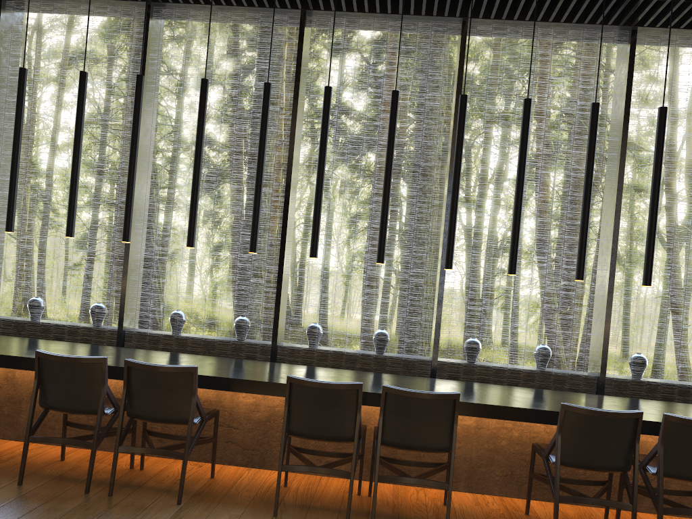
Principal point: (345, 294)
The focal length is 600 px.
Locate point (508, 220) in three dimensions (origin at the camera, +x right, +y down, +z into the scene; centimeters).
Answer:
(494, -226, 1819)

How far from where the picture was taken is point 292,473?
436 centimetres

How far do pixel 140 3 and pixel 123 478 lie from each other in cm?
441

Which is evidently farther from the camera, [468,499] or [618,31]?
[618,31]

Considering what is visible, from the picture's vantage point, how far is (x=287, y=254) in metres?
5.66

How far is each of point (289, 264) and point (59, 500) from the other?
10.00ft

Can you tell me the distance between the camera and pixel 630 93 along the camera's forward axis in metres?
5.35

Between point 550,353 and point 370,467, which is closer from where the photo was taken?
point 370,467

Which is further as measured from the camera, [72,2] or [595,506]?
[72,2]

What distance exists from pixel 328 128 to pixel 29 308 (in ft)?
11.9

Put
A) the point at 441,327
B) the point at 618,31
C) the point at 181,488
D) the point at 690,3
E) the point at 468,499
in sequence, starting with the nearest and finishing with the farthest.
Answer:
1. the point at 181,488
2. the point at 468,499
3. the point at 690,3
4. the point at 618,31
5. the point at 441,327

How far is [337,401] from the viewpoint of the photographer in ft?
11.7

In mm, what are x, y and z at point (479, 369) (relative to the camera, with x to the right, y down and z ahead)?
(1229, 691, 5510)

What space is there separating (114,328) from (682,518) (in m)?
5.01

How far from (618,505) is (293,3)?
4.92 m

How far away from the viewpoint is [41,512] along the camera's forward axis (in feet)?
10.8

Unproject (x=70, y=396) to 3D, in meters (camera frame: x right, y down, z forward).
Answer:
(-1.72, 0.63, 3.74)

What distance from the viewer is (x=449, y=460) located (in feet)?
12.0

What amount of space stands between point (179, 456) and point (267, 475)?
838 mm

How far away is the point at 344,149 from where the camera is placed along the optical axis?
18596 millimetres

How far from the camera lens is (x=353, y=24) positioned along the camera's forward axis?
5777 mm

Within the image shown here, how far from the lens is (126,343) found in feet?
19.0

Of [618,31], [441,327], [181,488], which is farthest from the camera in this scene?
[441,327]
